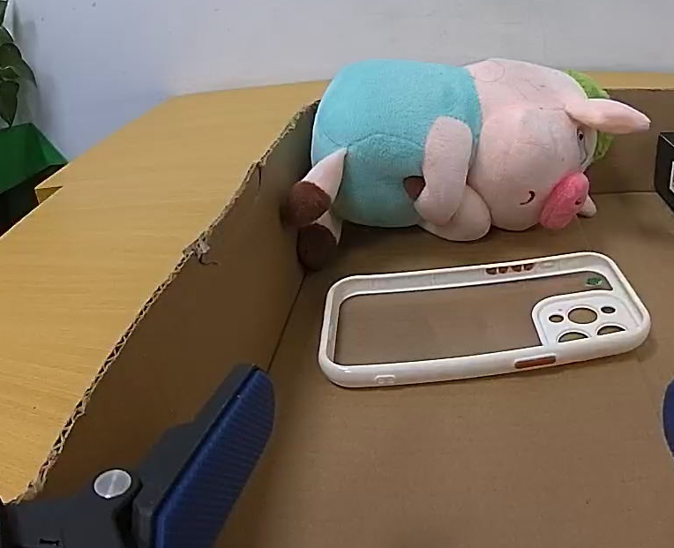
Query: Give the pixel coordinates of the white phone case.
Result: (484, 319)
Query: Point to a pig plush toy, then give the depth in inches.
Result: (456, 162), 10.4 inches
